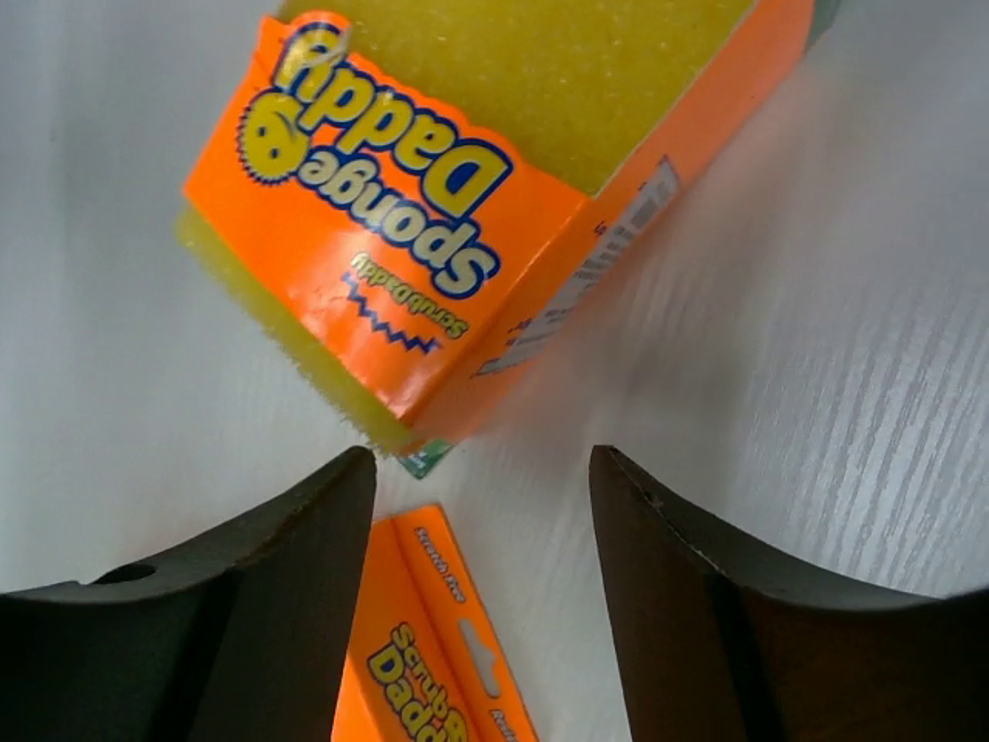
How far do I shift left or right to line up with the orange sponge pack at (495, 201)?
right by 4 millimetres
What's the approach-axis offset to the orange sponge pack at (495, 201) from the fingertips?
5 millimetres
